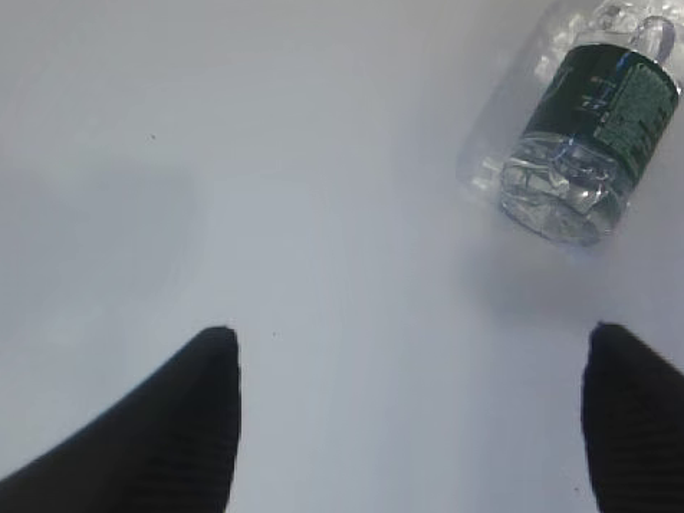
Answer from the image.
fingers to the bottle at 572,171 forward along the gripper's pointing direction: 195 mm
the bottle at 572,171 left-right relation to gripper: Right
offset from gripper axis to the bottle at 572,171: Right by 74 mm / down by 32 mm
